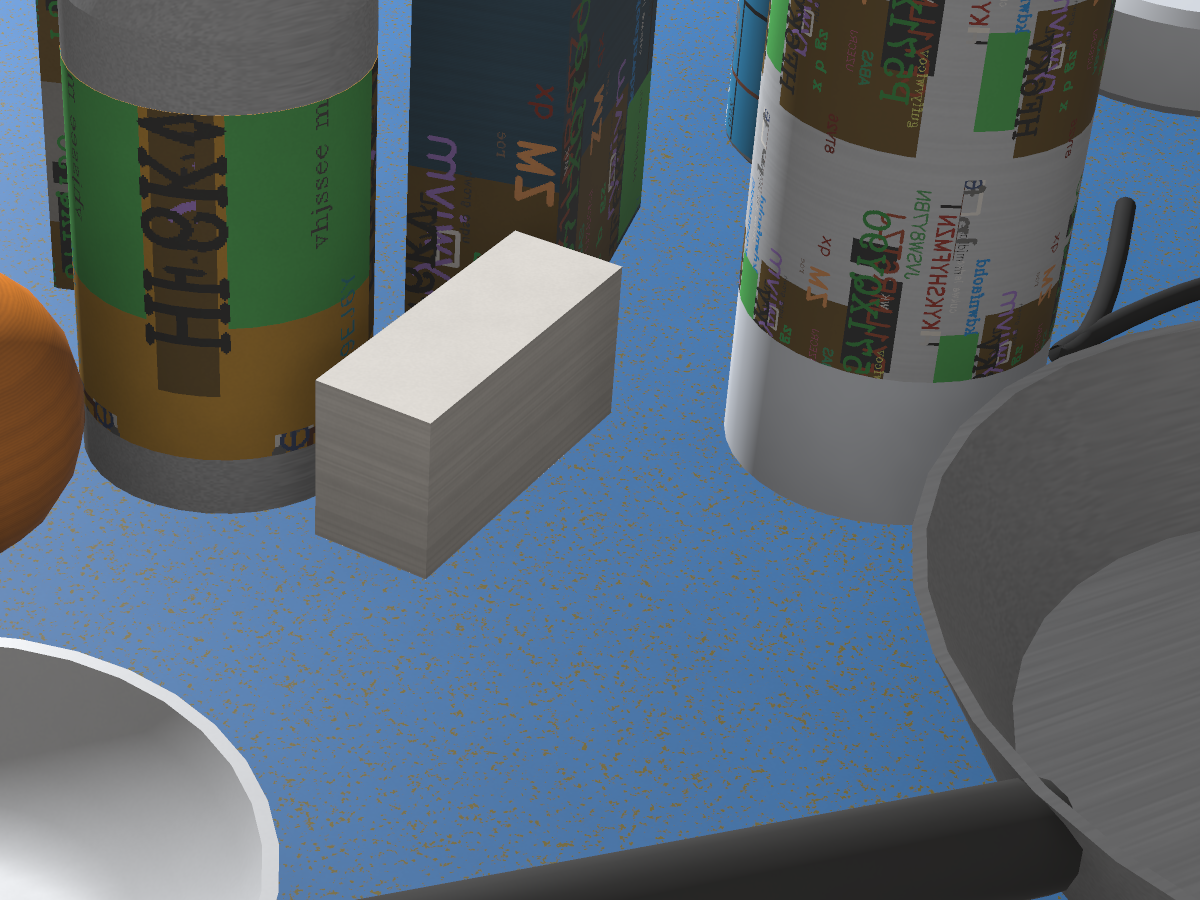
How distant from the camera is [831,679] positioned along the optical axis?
546mm

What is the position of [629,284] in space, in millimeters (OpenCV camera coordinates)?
(8, -45, 684)

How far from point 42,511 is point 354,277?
0.287 ft

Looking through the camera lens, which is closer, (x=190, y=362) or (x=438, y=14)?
(x=190, y=362)

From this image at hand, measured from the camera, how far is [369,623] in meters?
0.552

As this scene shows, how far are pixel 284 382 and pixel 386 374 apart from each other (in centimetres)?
2.5

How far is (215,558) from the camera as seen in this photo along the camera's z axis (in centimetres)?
56.9

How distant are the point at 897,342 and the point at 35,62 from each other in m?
0.331

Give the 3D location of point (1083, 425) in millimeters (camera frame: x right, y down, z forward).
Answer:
(111, -6, 578)

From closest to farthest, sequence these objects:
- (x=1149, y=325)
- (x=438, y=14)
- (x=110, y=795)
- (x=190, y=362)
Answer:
(x=110, y=795)
(x=190, y=362)
(x=438, y=14)
(x=1149, y=325)

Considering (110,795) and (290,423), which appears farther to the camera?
(290,423)

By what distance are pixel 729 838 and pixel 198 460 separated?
0.203 meters

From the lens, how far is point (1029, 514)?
0.563 m

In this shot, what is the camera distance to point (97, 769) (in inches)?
19.10

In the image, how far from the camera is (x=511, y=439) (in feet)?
1.913

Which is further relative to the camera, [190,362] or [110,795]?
[190,362]

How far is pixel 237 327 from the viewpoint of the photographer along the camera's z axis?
55.6 cm

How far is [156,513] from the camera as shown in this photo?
22.90 inches

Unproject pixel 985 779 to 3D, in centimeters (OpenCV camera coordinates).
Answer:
(8.0, 6.8, 52.2)

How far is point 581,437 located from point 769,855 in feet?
0.709

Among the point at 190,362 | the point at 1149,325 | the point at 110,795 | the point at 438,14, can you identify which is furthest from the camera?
the point at 1149,325

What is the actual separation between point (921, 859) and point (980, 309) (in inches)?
6.79

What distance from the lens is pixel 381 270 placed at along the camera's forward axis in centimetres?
68.2
